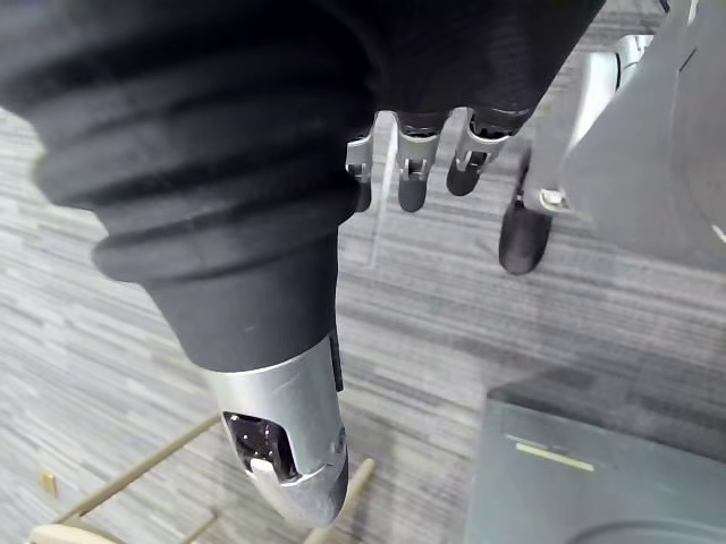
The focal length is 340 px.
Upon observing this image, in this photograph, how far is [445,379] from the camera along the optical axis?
25.16 inches

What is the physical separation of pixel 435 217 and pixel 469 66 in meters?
0.541

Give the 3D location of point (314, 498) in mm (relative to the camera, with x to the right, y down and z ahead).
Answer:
(-8, 47, 75)

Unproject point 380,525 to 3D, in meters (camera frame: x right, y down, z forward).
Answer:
(0.062, 0.525, 0.746)

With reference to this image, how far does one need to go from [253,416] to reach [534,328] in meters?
0.600

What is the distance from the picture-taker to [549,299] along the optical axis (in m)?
0.553

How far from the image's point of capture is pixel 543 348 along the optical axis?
1.862 ft

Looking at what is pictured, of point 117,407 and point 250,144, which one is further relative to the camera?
point 117,407

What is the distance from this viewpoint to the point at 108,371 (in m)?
1.035

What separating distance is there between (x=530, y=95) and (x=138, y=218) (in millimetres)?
95

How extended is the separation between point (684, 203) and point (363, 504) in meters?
0.806

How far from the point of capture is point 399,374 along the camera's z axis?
67.3 centimetres

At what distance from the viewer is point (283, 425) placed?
64 millimetres

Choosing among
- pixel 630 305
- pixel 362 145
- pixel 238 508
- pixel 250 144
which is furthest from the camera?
pixel 238 508

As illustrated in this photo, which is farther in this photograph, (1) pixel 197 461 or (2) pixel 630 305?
(1) pixel 197 461

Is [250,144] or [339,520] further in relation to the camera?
[339,520]

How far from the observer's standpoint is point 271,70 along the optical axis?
1.77 inches

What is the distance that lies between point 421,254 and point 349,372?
0.943 feet

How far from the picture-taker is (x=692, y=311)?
484 mm

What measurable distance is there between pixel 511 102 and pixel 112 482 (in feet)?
2.476

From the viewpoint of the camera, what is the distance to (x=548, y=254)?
0.543 metres

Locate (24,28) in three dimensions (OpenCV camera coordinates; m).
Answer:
(-0.037, -0.029, 0.037)

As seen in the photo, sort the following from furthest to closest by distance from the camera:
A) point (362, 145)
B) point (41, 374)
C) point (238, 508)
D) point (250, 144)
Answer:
point (41, 374) > point (238, 508) > point (362, 145) > point (250, 144)
